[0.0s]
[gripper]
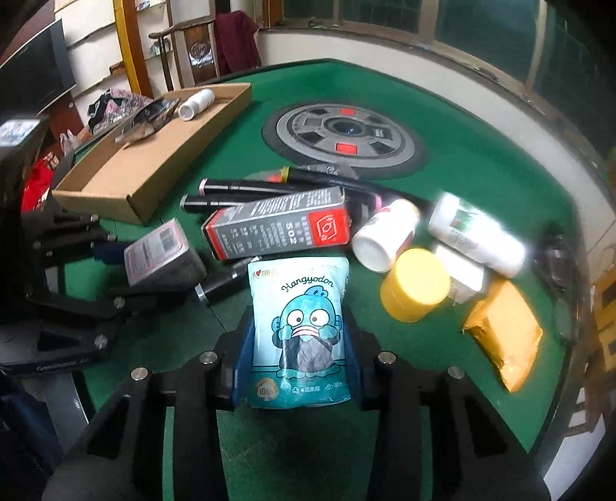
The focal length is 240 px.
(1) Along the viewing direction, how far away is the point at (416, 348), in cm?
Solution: 12.9 cm
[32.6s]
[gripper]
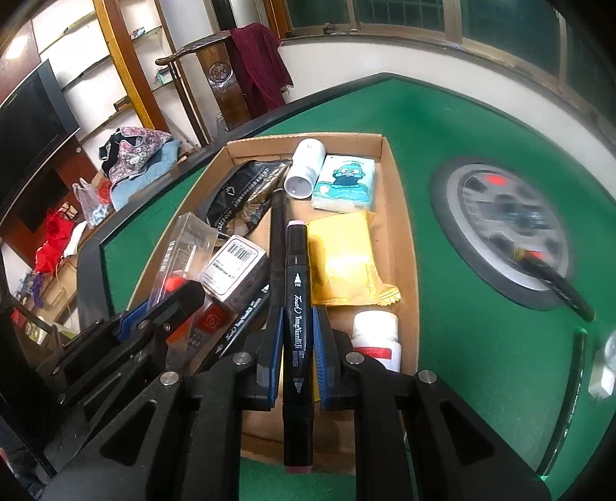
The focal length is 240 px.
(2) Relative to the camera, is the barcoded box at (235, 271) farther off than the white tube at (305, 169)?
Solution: no
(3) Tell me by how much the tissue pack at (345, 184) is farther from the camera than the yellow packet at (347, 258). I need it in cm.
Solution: 5.4 cm
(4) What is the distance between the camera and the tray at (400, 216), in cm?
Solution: 16.8 cm
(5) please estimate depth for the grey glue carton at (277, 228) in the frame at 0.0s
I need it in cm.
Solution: 12.7 cm
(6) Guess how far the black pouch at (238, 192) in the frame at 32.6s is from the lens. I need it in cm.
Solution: 20.9 cm
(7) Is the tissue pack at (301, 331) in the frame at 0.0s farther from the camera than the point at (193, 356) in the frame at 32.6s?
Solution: no
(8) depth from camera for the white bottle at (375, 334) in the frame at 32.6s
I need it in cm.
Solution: 11.7 cm
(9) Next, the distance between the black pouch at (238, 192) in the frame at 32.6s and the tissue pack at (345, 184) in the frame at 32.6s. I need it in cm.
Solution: 9.7 cm
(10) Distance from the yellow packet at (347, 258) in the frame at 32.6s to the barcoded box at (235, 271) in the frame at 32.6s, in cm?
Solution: 7.4 cm
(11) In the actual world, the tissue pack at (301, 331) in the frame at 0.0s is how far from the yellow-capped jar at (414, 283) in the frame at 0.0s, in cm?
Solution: 7.4 cm
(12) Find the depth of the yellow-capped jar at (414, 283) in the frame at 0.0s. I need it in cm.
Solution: 12.2 cm
